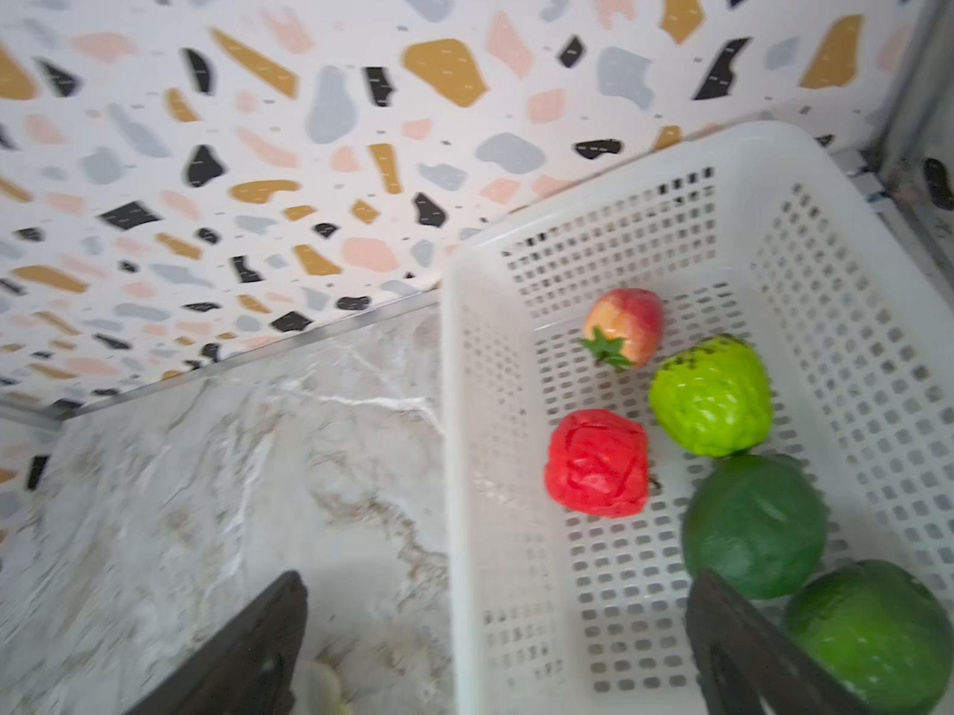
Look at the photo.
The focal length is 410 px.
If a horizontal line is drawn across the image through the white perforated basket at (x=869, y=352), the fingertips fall below it.
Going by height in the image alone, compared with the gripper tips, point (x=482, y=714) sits lower.
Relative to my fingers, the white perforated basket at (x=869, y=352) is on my right.
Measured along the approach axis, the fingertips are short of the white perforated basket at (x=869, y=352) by 13.8 cm.
